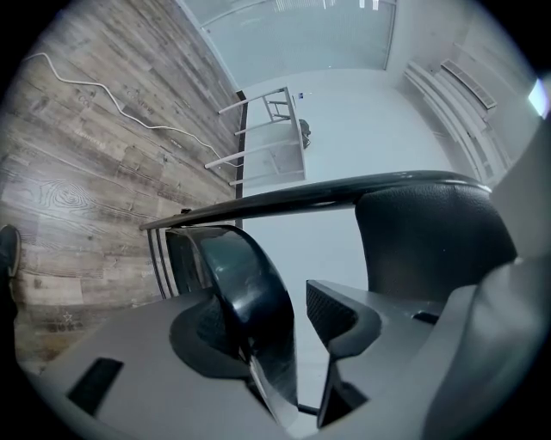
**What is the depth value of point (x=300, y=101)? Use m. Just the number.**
1.429

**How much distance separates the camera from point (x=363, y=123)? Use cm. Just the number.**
116.4

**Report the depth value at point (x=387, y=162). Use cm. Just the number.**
103.5

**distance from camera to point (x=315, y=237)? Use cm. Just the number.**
111.6

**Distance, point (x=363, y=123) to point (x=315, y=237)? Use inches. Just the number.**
58.5

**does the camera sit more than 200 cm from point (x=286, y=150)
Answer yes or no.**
No.

